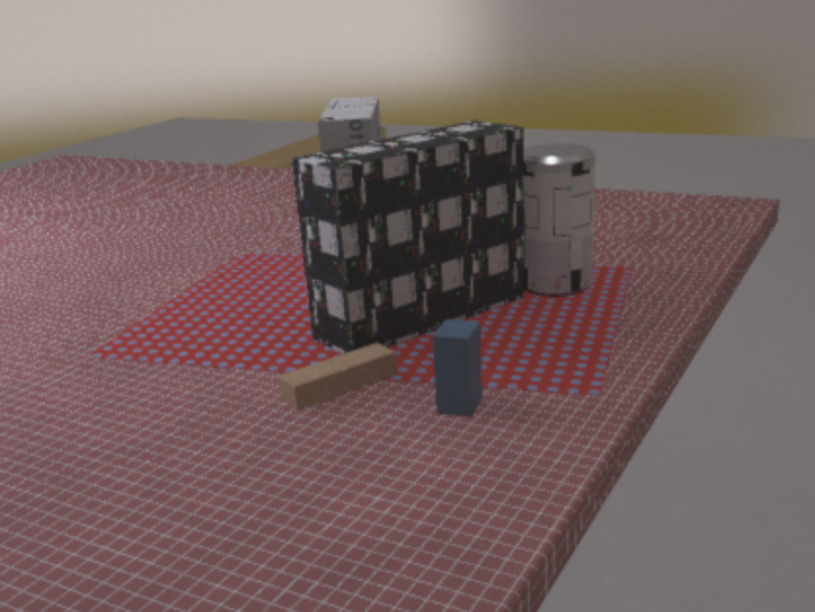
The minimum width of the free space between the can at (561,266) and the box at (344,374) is 0.186 m.
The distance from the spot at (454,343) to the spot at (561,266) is 0.234 m.
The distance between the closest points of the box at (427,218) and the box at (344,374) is 0.021 m.
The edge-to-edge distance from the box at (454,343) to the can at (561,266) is 0.201 m.
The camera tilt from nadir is 69°.
